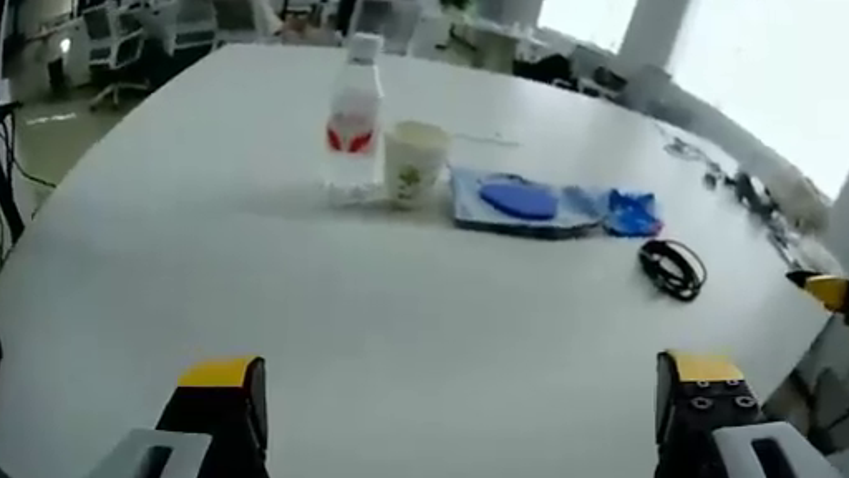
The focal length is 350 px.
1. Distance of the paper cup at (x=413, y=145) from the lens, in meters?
0.342 m
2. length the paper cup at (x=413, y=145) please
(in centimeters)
9.3 cm
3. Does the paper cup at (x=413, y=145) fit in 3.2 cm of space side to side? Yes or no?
no
